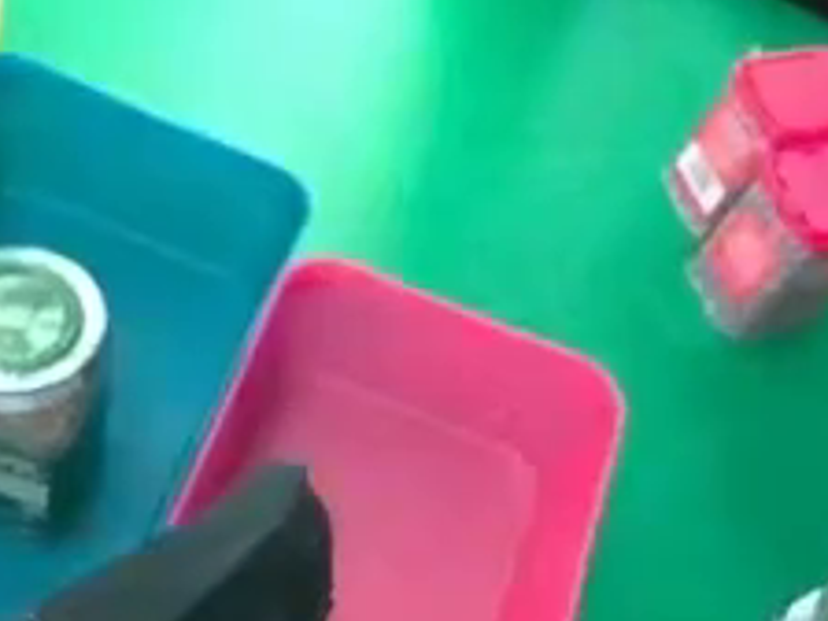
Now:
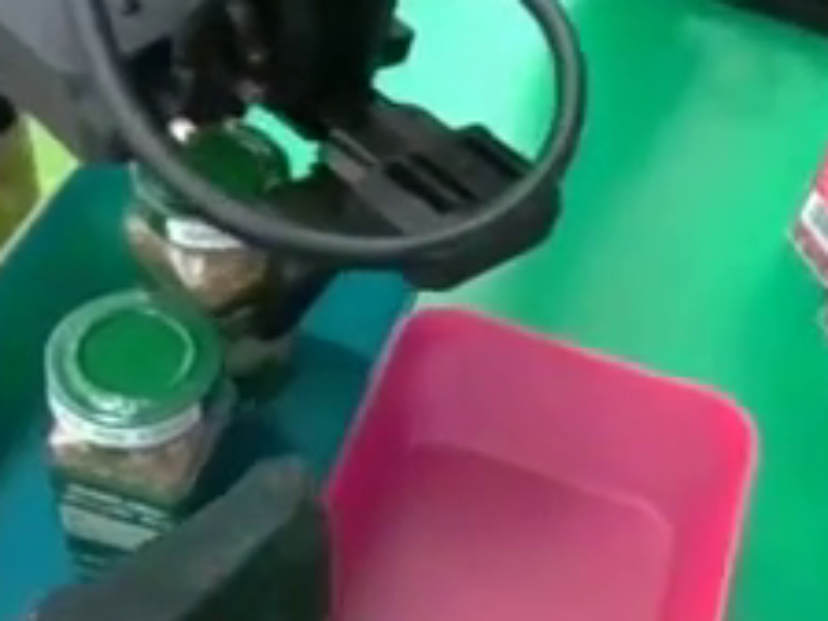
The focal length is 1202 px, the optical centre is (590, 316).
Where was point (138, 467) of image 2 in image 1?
[18, 423]
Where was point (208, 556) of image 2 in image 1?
on the gripper
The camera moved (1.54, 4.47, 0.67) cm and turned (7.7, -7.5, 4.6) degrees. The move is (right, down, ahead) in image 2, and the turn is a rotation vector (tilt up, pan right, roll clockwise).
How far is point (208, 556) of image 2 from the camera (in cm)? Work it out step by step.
Match in image 1: it moves with the camera, so can't triangulate
Depth by eye ≈ 8.4 cm
